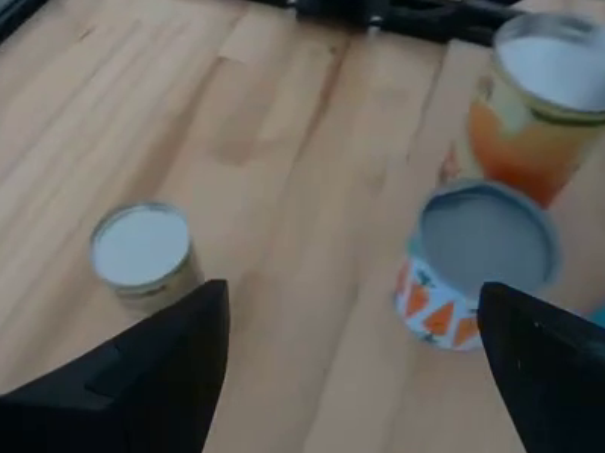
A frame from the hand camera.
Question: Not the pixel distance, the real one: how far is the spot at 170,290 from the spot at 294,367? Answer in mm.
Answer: 120

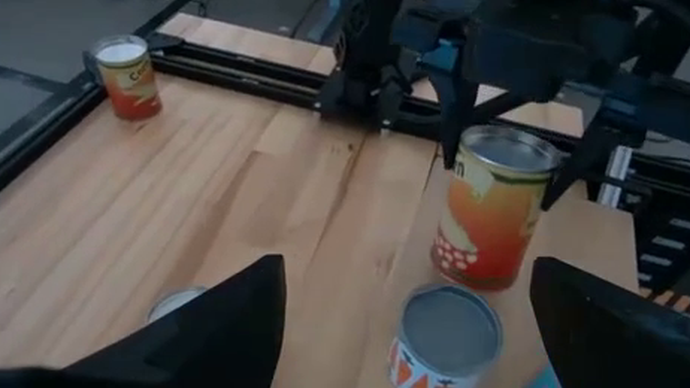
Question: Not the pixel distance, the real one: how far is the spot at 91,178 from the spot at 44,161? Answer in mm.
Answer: 74

